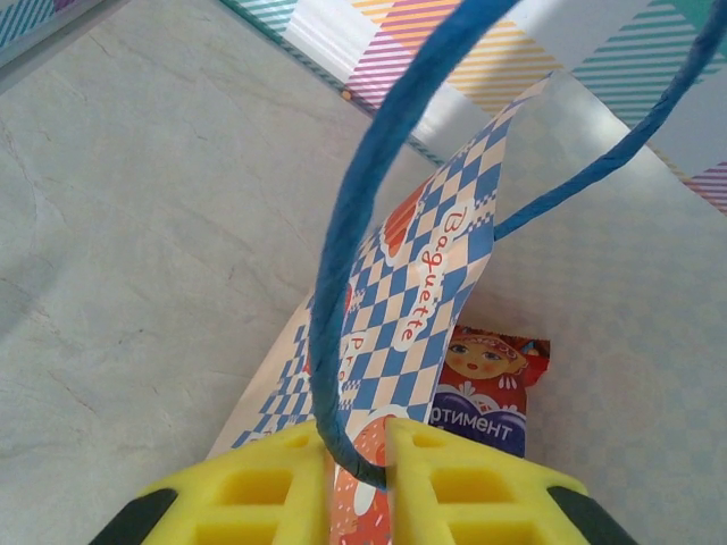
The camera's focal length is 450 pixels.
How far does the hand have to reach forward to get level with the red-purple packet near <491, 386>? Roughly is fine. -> 16cm
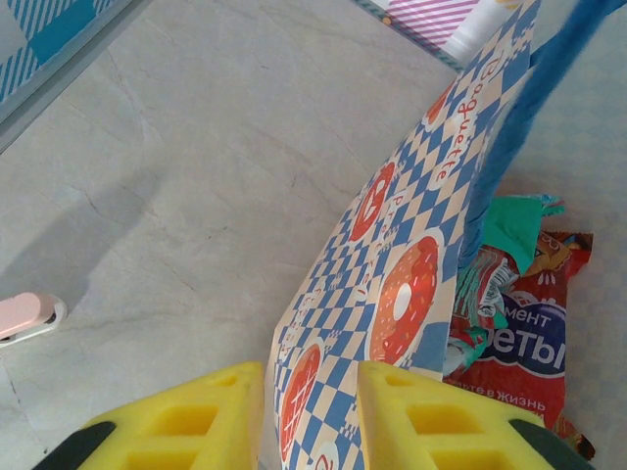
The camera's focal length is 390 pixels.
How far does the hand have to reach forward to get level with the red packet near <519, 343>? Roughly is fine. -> 13cm
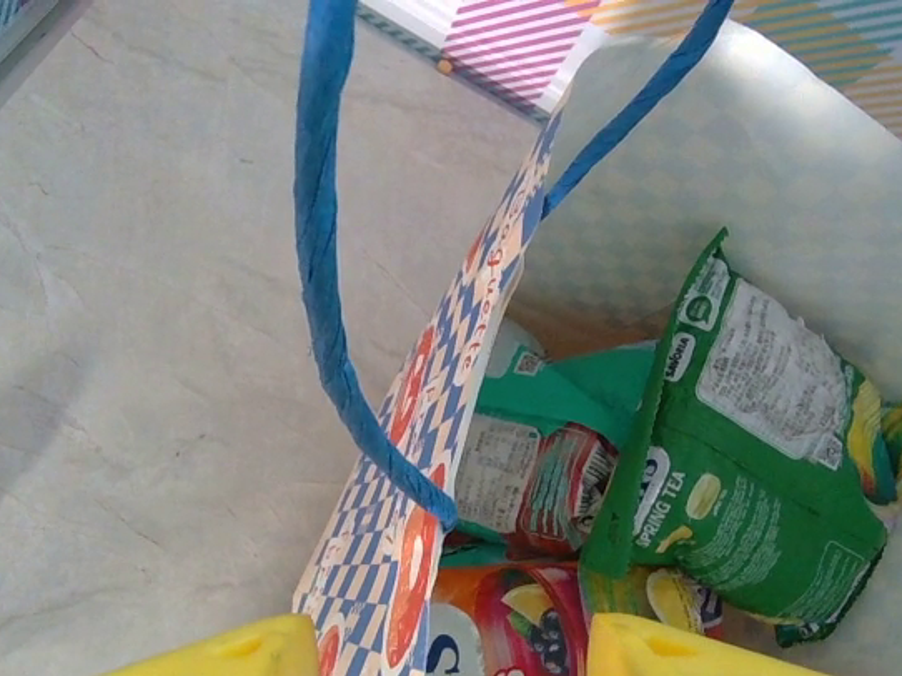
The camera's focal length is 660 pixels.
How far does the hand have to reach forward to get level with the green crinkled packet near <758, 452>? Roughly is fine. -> 15cm
